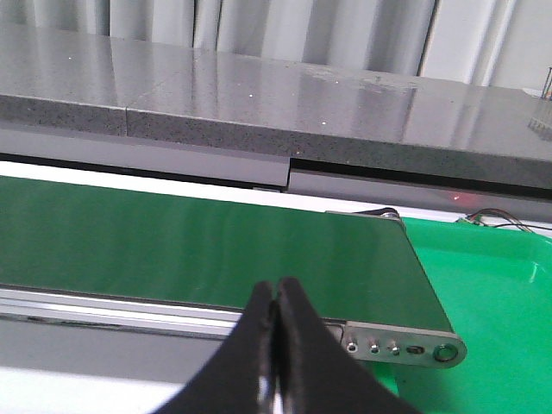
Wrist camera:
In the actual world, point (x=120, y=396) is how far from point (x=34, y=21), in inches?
approximately 42.7 in
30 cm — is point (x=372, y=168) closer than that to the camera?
no
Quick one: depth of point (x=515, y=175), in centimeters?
approximately 57.9 cm
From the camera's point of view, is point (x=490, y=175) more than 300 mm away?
yes
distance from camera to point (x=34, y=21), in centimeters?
approximately 107.3 cm
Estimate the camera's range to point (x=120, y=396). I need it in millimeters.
approximately 294 mm
